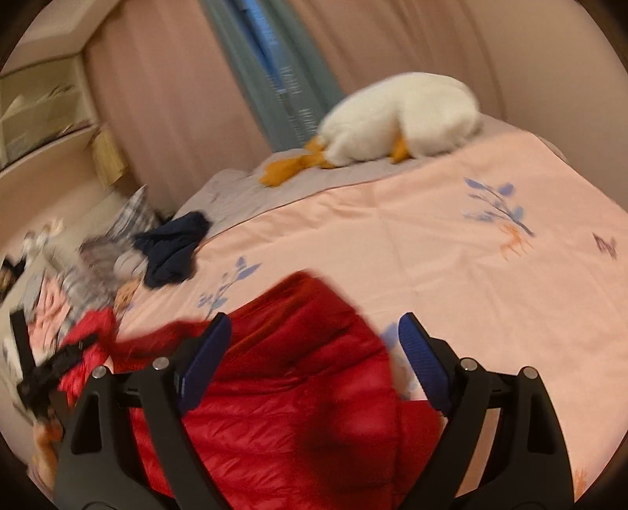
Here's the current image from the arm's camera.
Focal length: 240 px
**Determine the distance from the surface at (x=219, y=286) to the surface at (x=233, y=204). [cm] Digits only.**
42.8

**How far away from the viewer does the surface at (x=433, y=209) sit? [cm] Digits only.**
41.3

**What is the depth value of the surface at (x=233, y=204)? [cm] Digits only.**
86.0

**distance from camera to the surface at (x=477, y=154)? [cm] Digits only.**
42.3

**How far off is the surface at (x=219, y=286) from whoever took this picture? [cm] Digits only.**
52.5

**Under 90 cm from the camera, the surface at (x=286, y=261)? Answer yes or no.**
Yes

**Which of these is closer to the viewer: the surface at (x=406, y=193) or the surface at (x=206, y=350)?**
surface at (x=206, y=350)

